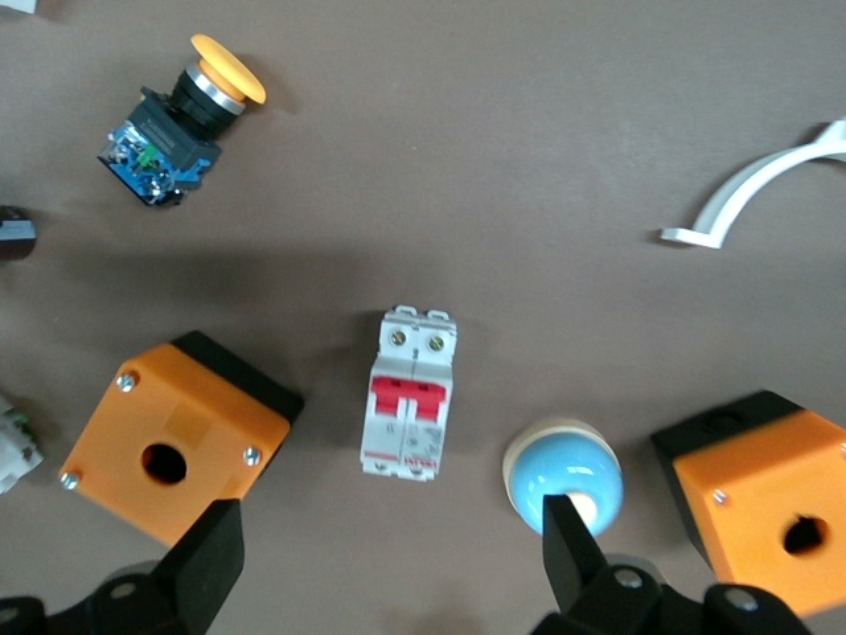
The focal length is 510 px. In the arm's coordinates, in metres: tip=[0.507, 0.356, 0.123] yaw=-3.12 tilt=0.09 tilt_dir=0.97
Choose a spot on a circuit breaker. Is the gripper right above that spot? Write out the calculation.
Circuit breaker: pixel (411, 394)
Spot straight below the gripper: (407, 431)
Gap right in the image ≈ 0.003 m
Gap up in the image ≈ 0.017 m
Image right, in the arm's axes = (cos(yaw), sin(yaw)) = (cos(-3.12), sin(-3.12)) = (-1.000, -0.022)
Image up, in the arm's axes = (-sin(yaw), cos(yaw)) = (0.022, -1.000)
Move = gap right × image right + gap up × image up = 0.003 × (-1.000, -0.022) + 0.017 × (0.022, -1.000) = (-0.003, -0.017) m
Goal = tip + move = (0.507, 0.356) + (-0.003, -0.017) = (0.504, 0.339) m
Distance to move = √((-0.003)² + (-0.017)²) = 0.017 m
Lined up (within 0.02 m)? 0.017 < 0.02, so yes
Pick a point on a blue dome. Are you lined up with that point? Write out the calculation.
Blue dome: pixel (563, 476)
Spot straight below the gripper: (407, 431)
Gap right in the image ≈ 0.075 m
Gap up in the image ≈ -0.037 m
Image right, in the arm's axes = (cos(yaw), sin(yaw)) = (cos(-3.12), sin(-3.12)) = (-1.000, -0.022)
Image up, in the arm's axes = (-sin(yaw), cos(yaw)) = (0.022, -1.000)
Move = gap right × image right + gap up × image up = 0.075 × (-1.000, -0.022) + (-0.037) × (0.022, -1.000) = (-0.076, 0.035) m
Goal = tip + move = (0.507, 0.356) + (-0.076, 0.035) = (0.431, 0.391) m
Distance to move = √((-0.076)² + 0.035²) = 0.084 m
Lined up (within 0.02 m)? 0.084 ≥ 0.02, so no
